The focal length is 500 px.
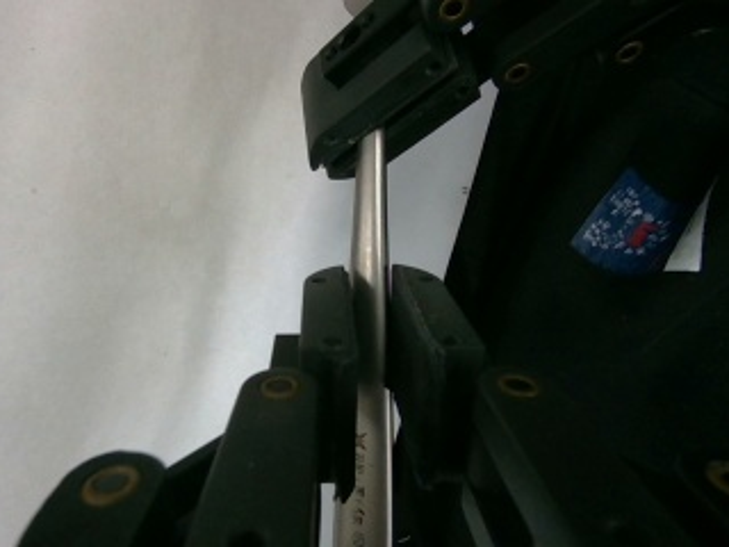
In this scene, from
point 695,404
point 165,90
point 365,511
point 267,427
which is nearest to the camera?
point 267,427

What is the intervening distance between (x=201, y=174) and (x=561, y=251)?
15.7cm

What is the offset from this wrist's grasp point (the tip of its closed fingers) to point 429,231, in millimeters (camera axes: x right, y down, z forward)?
(23, -24, 75)

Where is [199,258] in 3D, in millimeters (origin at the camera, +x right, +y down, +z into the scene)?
(-56, -5, 163)

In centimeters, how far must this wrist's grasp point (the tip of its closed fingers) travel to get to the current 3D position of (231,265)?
7.1

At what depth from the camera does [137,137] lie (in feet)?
0.52

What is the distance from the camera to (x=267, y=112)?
170 mm

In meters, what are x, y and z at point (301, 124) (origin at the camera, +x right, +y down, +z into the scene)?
(-0.023, -0.053, 0.174)

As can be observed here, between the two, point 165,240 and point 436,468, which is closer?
point 436,468

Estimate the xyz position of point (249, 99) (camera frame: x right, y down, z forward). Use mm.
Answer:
(-40, -60, 168)

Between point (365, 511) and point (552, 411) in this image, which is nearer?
point (552, 411)

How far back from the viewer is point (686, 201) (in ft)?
0.73

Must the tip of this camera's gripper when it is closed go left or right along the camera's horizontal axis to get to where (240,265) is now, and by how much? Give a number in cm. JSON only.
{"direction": "left", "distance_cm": 4.4}

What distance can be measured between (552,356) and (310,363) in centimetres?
17.7

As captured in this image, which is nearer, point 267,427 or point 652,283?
point 267,427

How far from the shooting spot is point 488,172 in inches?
8.21

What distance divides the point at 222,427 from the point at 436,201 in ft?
0.37

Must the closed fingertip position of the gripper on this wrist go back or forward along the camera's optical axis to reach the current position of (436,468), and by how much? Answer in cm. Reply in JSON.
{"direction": "back", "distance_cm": 4.1}

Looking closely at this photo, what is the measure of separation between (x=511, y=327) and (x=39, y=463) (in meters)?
0.19

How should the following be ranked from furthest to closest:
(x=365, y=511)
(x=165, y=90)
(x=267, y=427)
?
(x=165, y=90)
(x=365, y=511)
(x=267, y=427)

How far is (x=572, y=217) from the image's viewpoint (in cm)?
22.7

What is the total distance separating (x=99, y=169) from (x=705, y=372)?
239 millimetres

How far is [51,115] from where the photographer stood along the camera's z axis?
14.9cm

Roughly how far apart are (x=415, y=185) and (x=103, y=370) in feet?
0.41

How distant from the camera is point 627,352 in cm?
21.7

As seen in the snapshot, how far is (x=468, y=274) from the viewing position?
8.42 inches

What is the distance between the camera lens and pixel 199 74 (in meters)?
0.16
